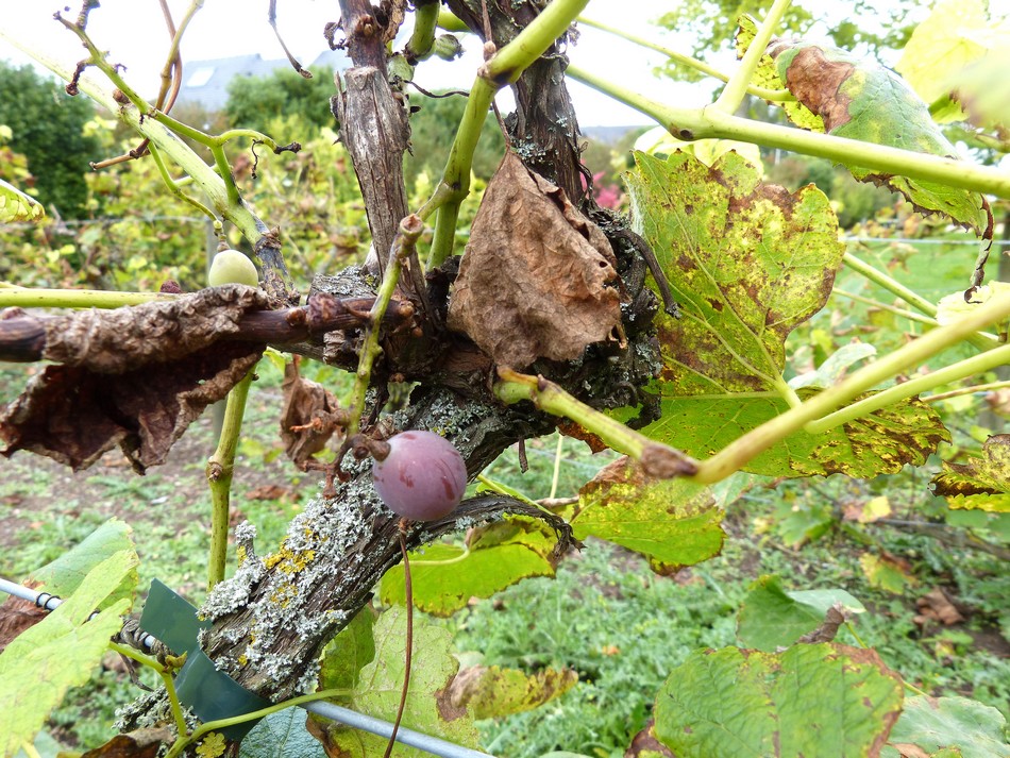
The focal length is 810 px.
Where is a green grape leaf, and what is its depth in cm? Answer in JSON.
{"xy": [803, 448], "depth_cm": 19.9}
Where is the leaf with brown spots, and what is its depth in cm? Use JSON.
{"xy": [753, 316], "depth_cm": 18.2}
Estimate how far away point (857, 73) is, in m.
0.17
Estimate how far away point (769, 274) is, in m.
0.18
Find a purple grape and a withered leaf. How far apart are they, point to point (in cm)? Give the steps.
Purple grape: at (420, 475), depth ≈ 14.5 cm
Withered leaf: at (534, 274), depth ≈ 14.9 cm
Gap across the image ≈ 4.2 cm
Depth gap = 14.9 - 14.5 = 0.4 cm
Distance = √(gap across the image² + depth gap²) = √(4.2² + 0.4²) = 4.2 cm
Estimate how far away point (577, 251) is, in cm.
14.5
